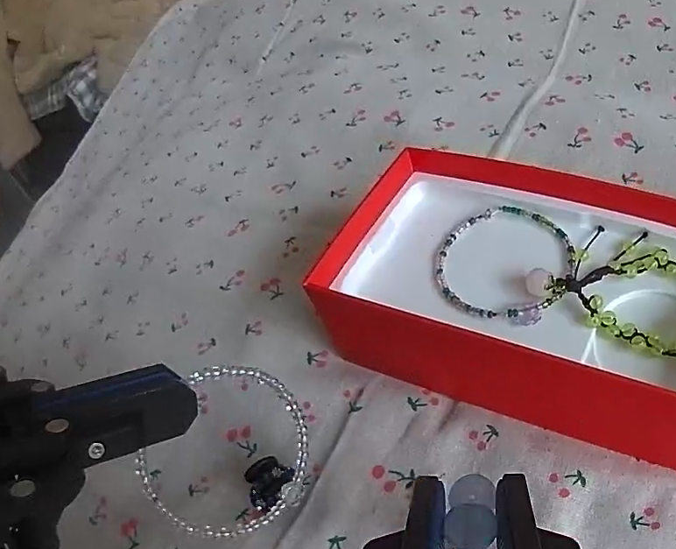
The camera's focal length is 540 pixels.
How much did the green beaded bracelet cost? Can't tell from the photo.
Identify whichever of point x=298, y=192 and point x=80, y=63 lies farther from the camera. point x=80, y=63
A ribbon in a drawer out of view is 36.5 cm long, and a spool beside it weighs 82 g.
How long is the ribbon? The ribbon is 36.5 cm long.
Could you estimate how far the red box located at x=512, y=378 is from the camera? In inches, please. 7.2 inches
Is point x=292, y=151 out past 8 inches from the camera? yes
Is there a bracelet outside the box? Yes, a clear beaded bracelet lies outside the box.
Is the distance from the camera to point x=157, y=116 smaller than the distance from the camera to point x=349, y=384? no
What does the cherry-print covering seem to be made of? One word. Fabric
